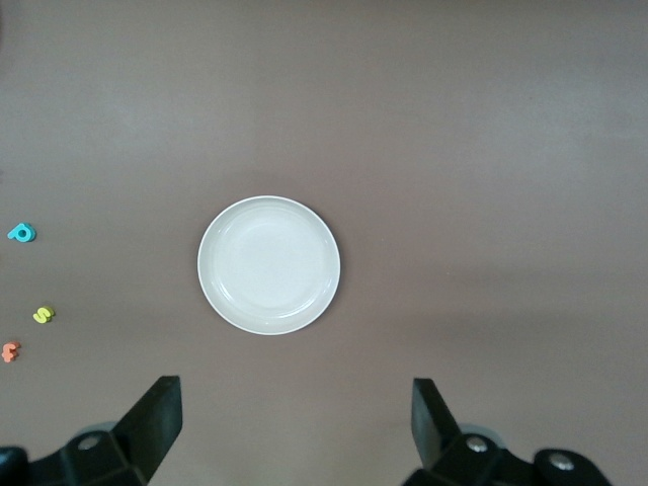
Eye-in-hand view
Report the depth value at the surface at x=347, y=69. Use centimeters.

52.3

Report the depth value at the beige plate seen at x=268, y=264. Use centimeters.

56.1

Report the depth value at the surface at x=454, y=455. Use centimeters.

10.2

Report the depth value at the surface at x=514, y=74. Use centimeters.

52.2

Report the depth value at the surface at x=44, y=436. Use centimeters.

61.5

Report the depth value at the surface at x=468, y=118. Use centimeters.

53.2

